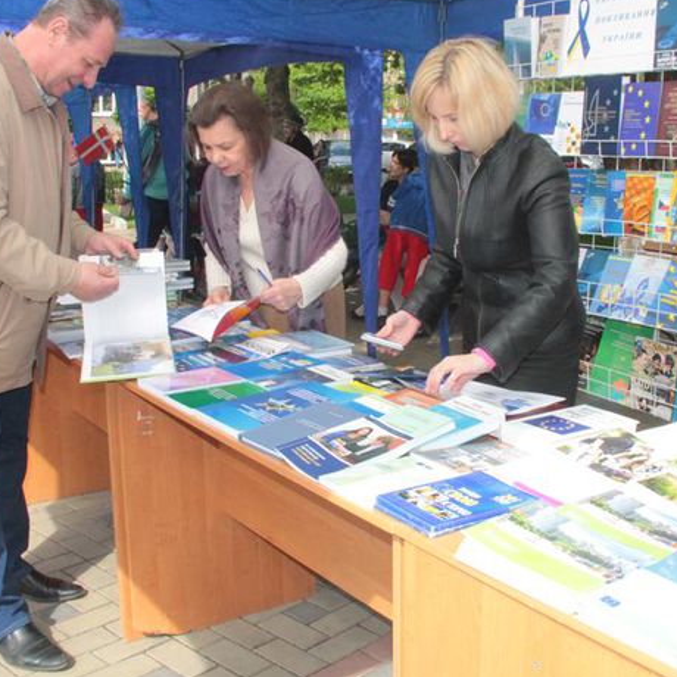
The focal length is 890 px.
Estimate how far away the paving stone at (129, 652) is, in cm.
272.7
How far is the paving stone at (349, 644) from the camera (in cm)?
277.9
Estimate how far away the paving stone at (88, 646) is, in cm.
277.3
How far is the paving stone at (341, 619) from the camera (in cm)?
293.6
